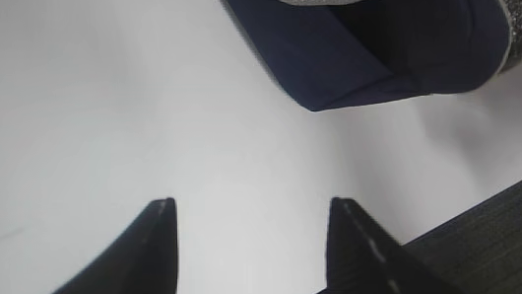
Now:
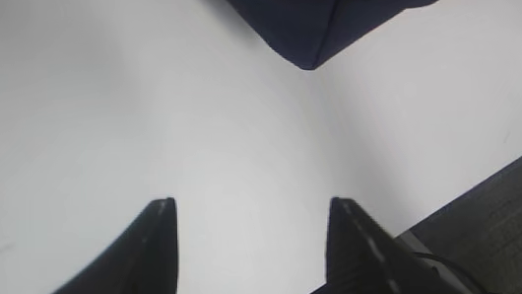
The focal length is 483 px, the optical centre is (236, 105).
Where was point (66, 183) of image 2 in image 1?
[79, 174]
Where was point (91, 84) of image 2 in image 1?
[111, 81]
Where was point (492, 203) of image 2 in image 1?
[494, 233]
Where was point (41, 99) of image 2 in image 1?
[63, 92]
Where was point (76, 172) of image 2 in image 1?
[89, 164]
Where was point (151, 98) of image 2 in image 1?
[167, 99]
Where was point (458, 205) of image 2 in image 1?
[460, 232]
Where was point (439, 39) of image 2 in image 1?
hidden
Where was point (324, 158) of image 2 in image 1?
[330, 173]
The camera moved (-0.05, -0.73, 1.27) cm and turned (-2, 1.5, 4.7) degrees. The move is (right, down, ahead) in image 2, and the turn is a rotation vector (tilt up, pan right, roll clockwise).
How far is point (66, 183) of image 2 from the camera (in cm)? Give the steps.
In image 1: (79, 174)
Lens distortion: small
With the camera's turn undone = (79, 174) rotated by (2, -1.5, -4.7) degrees = (71, 171)
Parallax in y = 171 - 183 = -12 px
Pixels from centre = 171 - 105 = 66 px
Depth = (focal length × move down - pixels from centre × move ahead) / parallax = (483 × (-0.73) - 66 × 1.27) / (-12) = (-352.59 - 83.82) / (-12) = -436.41 / (-12) = 36.4 cm
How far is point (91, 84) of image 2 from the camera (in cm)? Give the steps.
In image 1: (111, 81)
Lens distortion: small
With the camera's turn undone = (111, 81) rotated by (2, -1.5, -4.7) degrees = (95, 75)
Parallax in y = 75 - 84 = -9 px, too small to triangulate
Depth by eye ≈ 37.1 cm
